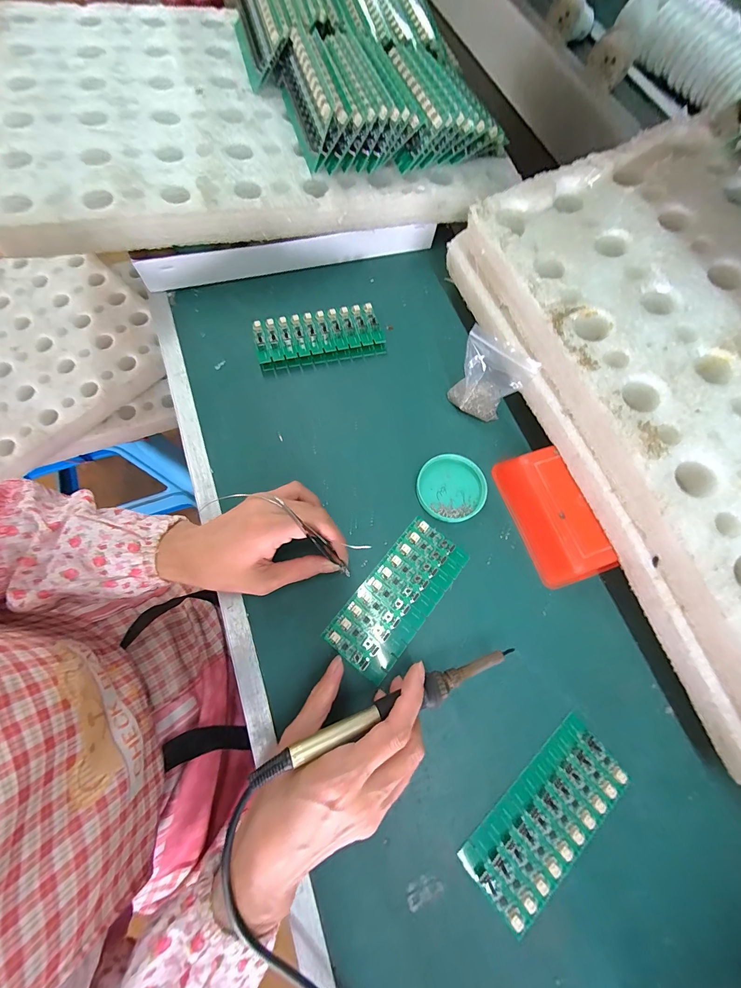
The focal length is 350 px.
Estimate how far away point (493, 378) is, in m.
0.327
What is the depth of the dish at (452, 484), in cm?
34.4
